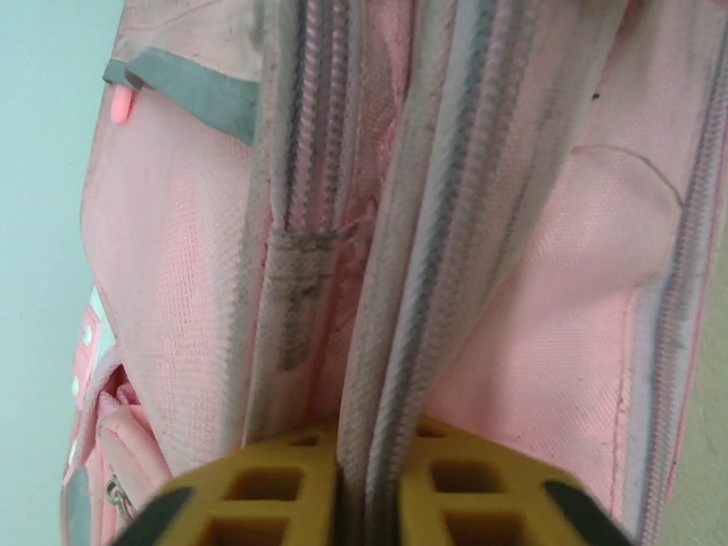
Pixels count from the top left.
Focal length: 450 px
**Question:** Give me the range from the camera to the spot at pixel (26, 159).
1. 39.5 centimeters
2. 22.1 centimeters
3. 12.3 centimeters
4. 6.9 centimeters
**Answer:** 1. 39.5 centimeters

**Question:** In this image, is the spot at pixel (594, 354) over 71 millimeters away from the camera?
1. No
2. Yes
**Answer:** 2. Yes

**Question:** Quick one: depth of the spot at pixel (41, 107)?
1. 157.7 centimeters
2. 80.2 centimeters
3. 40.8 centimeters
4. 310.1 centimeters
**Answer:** 3. 40.8 centimeters

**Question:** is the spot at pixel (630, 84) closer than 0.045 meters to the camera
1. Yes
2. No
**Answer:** 2. No

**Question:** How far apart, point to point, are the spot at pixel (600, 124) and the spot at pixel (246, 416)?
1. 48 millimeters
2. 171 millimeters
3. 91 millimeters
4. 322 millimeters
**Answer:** 3. 91 millimeters

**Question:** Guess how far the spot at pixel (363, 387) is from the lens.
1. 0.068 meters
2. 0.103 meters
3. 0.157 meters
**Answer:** 1. 0.068 meters

